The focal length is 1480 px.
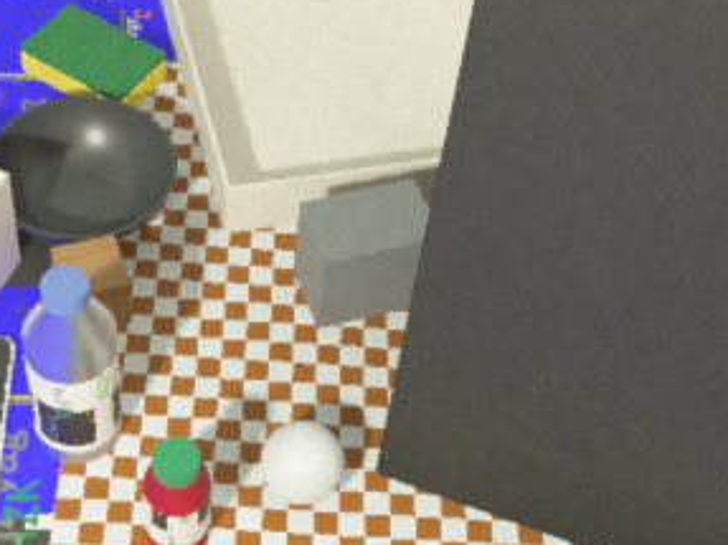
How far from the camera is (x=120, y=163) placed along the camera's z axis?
1.171 m

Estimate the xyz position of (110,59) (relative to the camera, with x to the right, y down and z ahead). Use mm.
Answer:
(-209, -176, 1214)

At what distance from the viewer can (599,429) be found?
90.4 cm

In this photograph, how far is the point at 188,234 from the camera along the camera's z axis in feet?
3.755

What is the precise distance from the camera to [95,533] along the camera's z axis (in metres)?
0.977

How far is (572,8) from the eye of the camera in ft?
2.220

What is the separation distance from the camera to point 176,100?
1.232 meters

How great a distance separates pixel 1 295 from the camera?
3.579 ft

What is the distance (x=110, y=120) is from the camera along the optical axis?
1168 mm
